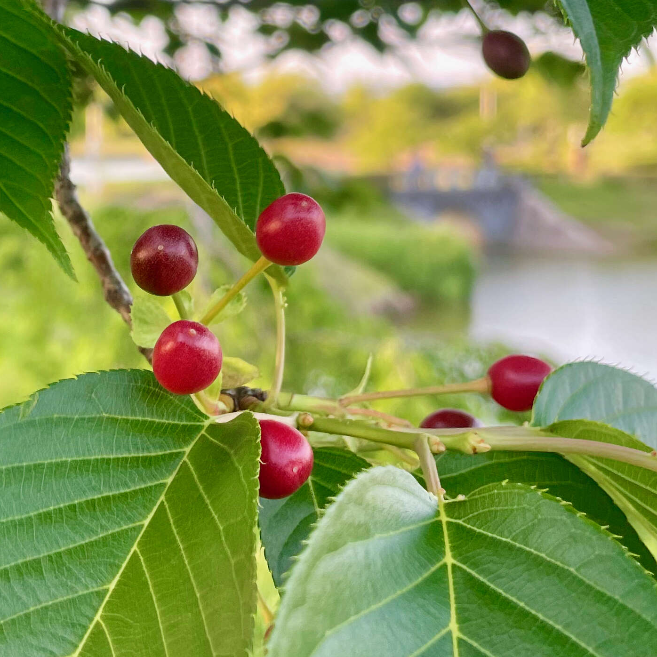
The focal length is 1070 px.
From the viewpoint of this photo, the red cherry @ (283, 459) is 5.5 inches away.
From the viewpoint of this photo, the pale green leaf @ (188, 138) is 5.9 inches away.
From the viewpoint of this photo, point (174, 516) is 5.5 inches away.
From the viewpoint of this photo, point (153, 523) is 5.5 inches away.
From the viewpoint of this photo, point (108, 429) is 5.7 inches away.
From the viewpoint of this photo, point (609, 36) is 4.9 inches away.
